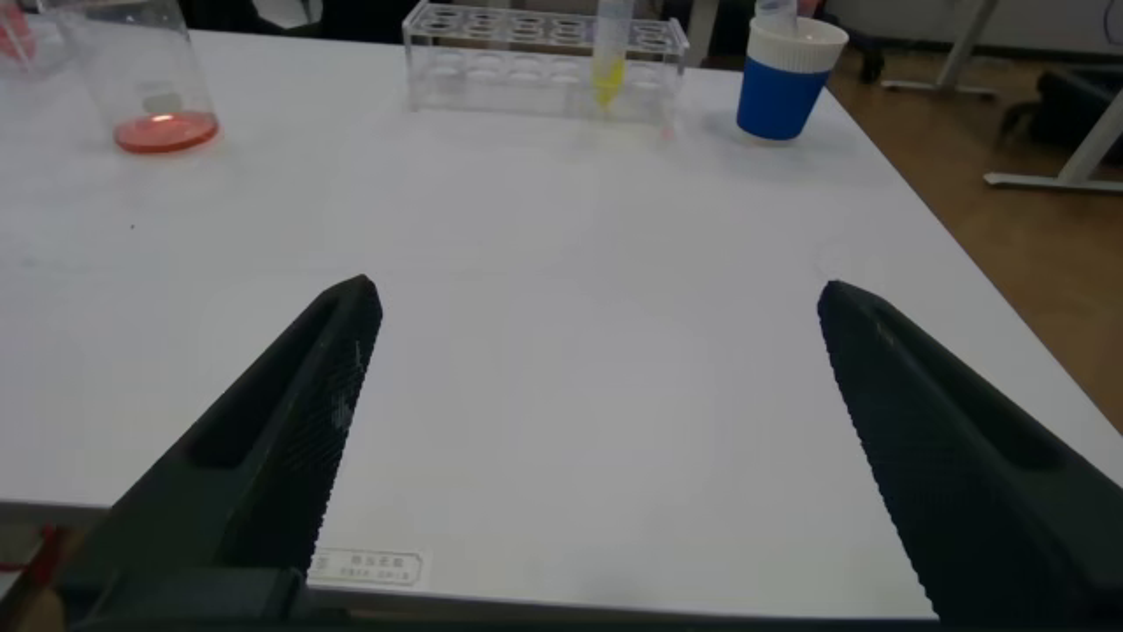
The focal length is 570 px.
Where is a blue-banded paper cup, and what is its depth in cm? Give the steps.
Position in the image: (790, 64)
Endpoints: (744, 72), (823, 84)
Size in the image = √((823 - 744)² + (84 - 72)²) = 80 px
Physical size ≈ 6.5 cm
Distance = focal length × physical size / size in the image = 570 × 6.5 / 80 = 46.3 cm
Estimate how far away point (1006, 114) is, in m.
2.460
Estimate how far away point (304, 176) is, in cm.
41.7
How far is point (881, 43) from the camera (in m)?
3.091
